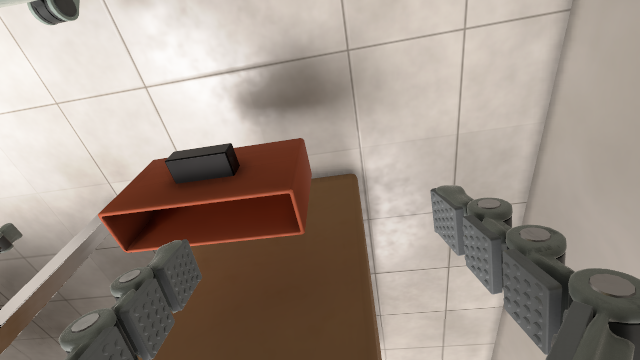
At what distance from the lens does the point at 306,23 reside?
79.4cm

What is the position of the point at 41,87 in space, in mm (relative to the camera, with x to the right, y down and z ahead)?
(-834, -277, 916)

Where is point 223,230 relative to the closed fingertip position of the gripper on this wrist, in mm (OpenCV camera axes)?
(-181, 71, 440)

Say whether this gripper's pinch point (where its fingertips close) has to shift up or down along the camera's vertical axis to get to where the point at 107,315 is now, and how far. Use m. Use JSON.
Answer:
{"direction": "down", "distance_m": 0.018}

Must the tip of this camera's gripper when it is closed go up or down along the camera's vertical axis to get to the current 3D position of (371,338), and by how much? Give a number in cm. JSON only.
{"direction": "down", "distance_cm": 25.9}

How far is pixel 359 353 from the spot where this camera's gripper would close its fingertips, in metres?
0.473

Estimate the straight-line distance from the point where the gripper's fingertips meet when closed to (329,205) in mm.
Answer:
748

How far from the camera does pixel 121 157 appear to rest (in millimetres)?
1038

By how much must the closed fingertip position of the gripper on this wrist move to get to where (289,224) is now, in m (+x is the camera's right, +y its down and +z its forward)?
(-0.053, 0.056, 0.419)

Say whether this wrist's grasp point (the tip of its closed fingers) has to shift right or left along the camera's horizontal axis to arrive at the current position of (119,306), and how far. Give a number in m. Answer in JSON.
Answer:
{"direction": "left", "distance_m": 0.064}

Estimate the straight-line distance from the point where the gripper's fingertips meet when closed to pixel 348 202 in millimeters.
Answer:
747

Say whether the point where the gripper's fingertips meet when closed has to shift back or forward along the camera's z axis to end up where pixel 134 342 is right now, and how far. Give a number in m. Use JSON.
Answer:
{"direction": "back", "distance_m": 0.042}

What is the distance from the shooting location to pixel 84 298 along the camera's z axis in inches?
58.37

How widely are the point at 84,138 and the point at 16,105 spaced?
20.2 cm

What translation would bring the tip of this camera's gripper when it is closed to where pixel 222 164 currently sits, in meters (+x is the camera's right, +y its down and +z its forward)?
(-0.173, -0.054, 0.409)

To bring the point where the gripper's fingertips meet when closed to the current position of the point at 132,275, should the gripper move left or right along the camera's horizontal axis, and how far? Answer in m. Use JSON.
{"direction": "left", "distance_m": 0.070}

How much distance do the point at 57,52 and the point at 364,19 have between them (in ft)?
2.807

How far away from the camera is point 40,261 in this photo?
1.348 meters

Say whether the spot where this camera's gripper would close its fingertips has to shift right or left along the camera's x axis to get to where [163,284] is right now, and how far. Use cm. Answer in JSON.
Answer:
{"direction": "left", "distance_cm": 6.1}

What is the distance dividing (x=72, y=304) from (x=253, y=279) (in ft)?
4.571
